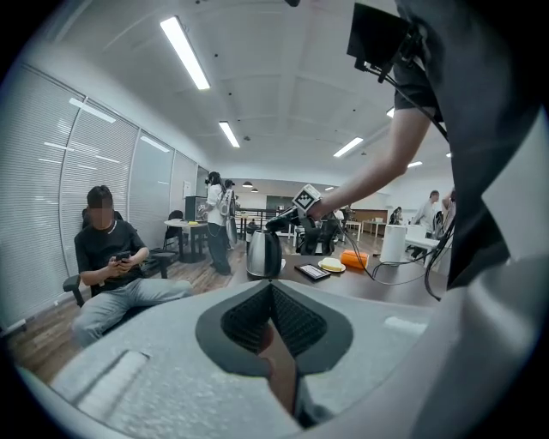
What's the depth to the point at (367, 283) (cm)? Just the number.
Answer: 48.3
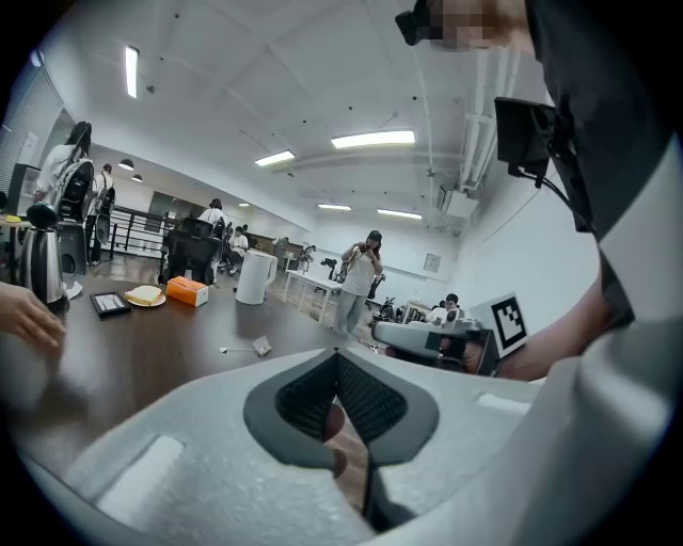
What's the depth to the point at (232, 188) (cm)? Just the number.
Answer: 370.2
